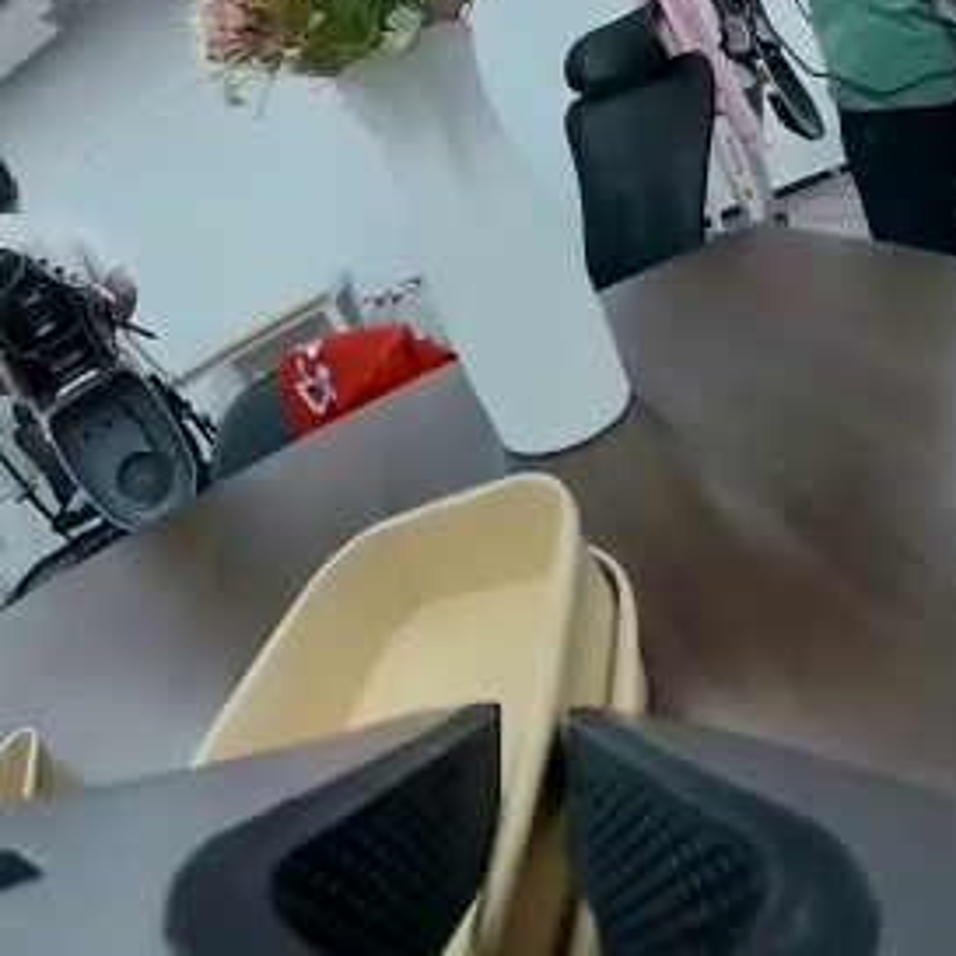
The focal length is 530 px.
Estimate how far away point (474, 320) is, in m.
0.281
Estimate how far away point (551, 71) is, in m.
2.613
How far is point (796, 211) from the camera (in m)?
2.949
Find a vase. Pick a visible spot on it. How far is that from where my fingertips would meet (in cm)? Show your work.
Where the fingertips would meet: at (499, 694), depth: about 10.7 cm
Vase: at (506, 271), depth: about 26.3 cm
Forward = object depth - fingertip depth = 26.3 - 10.7 = 15.6 cm
Right of the fingertips: about -0.6 cm
Down from the fingertips: about -14.3 cm
Total distance = sqrt(forward^2 + right^2 + down^2) = sqrt(15.6^2 + (-0.6)^2 + (-14.3)^2) = 21.2 cm
